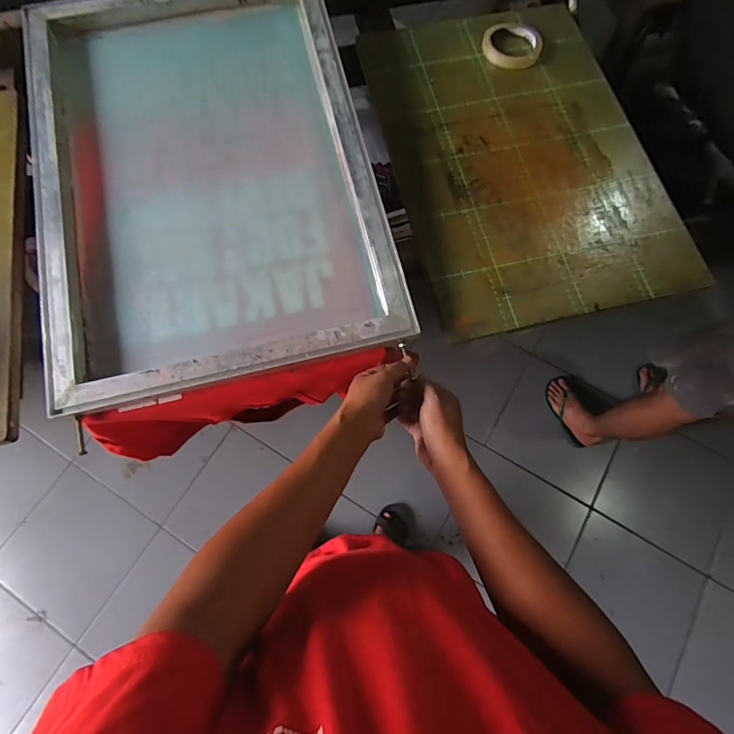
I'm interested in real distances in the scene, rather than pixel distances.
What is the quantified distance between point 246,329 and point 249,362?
6.4 centimetres

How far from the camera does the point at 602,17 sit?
901mm

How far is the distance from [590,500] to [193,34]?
1602 mm

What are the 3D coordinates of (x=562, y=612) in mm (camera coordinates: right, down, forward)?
(170, 214, 347)

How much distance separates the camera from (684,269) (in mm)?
582

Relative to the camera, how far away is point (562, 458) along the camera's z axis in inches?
54.81

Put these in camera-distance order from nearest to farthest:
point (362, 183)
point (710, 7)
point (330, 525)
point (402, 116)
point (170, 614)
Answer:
1. point (170, 614)
2. point (362, 183)
3. point (402, 116)
4. point (710, 7)
5. point (330, 525)

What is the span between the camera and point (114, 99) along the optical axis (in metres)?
0.598

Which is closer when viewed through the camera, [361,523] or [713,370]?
[713,370]

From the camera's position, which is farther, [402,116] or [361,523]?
[361,523]

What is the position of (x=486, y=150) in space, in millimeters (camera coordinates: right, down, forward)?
(193, -348, 639)

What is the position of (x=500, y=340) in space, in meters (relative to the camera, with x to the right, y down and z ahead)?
(0.494, -0.097, 1.472)

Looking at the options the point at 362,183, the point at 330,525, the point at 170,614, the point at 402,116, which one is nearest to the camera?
the point at 170,614

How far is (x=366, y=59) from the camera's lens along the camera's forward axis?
679 millimetres

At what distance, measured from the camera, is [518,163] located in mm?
630

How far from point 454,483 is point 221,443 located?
115.3cm

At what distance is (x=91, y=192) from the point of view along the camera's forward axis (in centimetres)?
58.6

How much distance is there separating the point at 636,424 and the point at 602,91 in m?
0.840

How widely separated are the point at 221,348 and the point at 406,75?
55.7 cm

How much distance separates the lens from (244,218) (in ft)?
1.931

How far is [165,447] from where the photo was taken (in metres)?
0.646

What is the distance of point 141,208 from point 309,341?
1.064 feet

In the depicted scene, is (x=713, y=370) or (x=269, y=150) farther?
(x=713, y=370)
